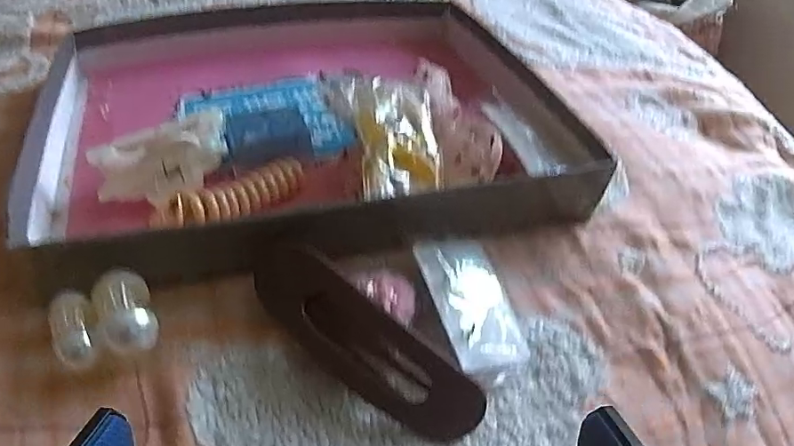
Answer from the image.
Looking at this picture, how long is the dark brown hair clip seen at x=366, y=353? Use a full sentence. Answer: The longest visible dimension of the dark brown hair clip seen at x=366, y=353 is 10.9 cm.
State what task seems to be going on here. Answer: Small accessories seem to be getting sorted into or out of a shallow box.
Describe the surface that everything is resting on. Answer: It is a soft peach-orange fabric, like a bedspread, with pale grey fuzzy patches.
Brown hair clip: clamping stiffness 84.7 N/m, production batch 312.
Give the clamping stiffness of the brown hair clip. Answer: 84.7 N/m
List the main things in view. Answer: Open box, brown hair clip, pearly beads, coiled band, small clear packets, pink bead-like item
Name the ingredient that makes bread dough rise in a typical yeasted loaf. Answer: Yeast
